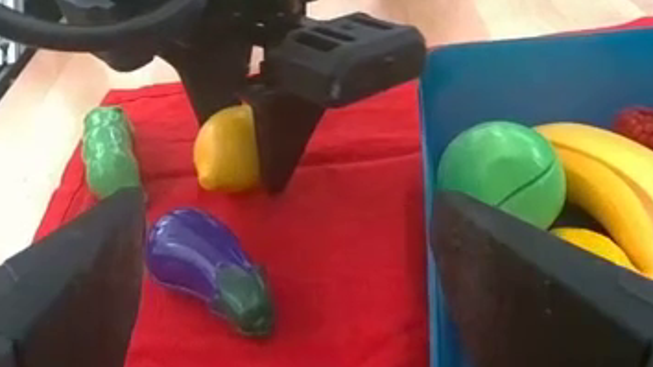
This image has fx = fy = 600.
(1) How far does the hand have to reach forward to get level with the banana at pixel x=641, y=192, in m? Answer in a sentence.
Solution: The forward distance from the fingertips along the approach axis to the banana at pixel x=641, y=192 is 0.102 metres.
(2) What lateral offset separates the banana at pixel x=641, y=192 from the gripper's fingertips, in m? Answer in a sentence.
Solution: To line the gripper up with the banana at pixel x=641, y=192, it needs to move 0.139 metres to the right.
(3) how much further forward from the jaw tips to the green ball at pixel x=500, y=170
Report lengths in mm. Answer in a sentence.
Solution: The approach-axis offset between the TCP and the green ball at pixel x=500, y=170 is 112 millimetres.
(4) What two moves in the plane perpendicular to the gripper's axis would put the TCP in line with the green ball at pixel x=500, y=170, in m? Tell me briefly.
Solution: Move 0.090 metres to the right and 0.042 metres down.
